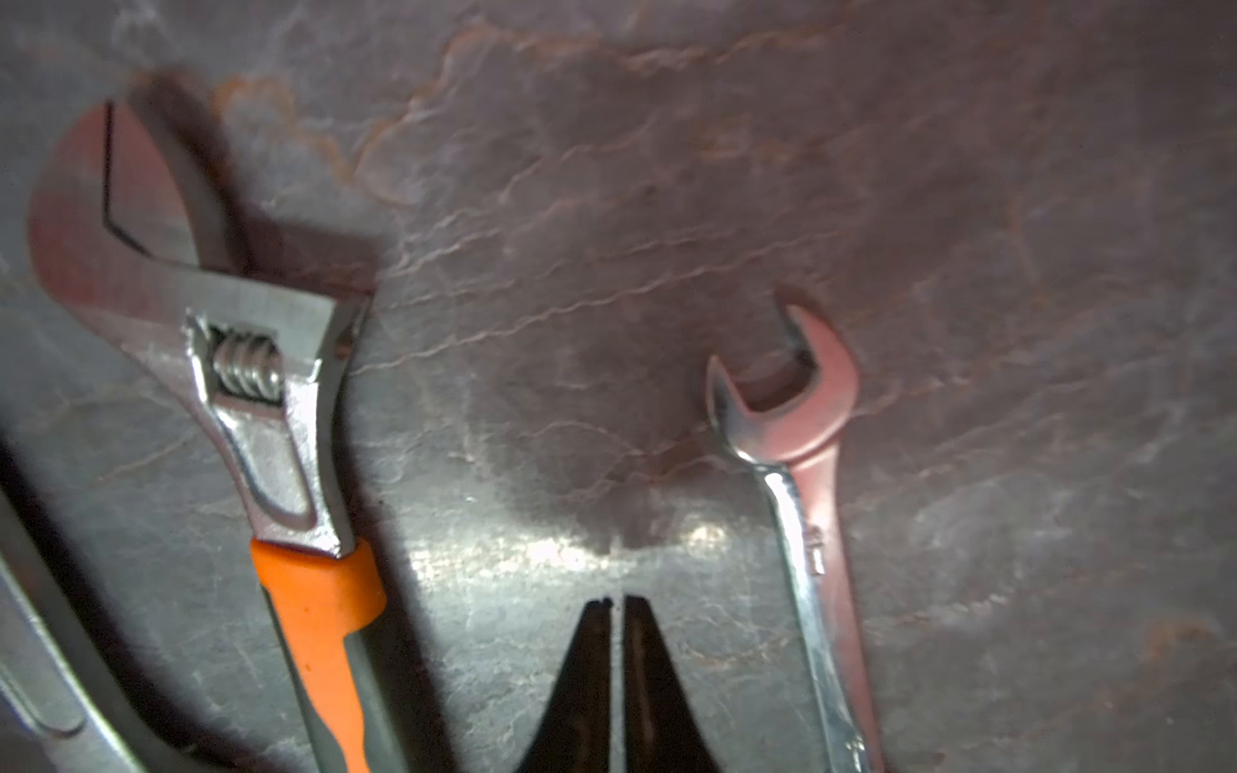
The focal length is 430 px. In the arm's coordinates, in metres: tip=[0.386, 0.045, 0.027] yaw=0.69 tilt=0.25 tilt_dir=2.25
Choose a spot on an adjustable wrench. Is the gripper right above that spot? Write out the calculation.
Adjustable wrench: pixel (135, 248)
Going straight down, the gripper lands at: (613, 574)
Offset right in the image ≈ -0.092 m
Offset up in the image ≈ 0.074 m
Image right, in the arm's axes = (cos(yaw), sin(yaw)) = (cos(0.69), sin(0.69)) = (0.771, 0.637)
Image up, in the arm's axes = (-sin(yaw), cos(yaw)) = (-0.637, 0.771)
Move = offset right * image right + offset up * image up = -0.092 * (0.771, 0.637) + 0.074 * (-0.637, 0.771) = (-0.118, -0.002) m
New position = tip + move = (0.386, 0.045) + (-0.118, -0.002) = (0.268, 0.043) m
Distance to move = sqrt((-0.118)^2 + (-0.002)^2) = 0.118 m
Lined up (within 0.02 m)? 0.118 >= 0.02, so no
